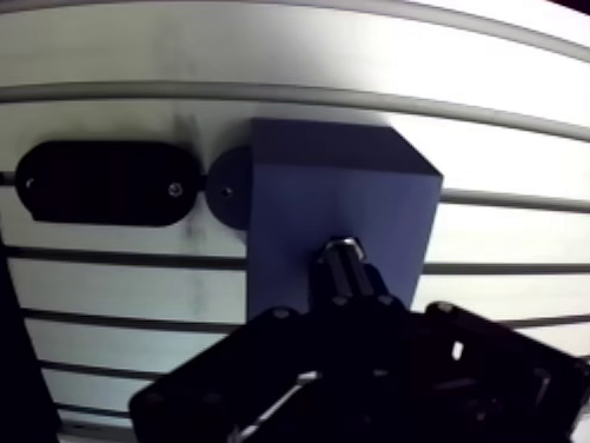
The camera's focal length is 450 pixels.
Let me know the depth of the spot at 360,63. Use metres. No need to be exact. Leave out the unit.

0.21

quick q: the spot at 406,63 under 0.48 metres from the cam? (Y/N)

Y.

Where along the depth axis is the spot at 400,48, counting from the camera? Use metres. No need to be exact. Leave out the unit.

0.21

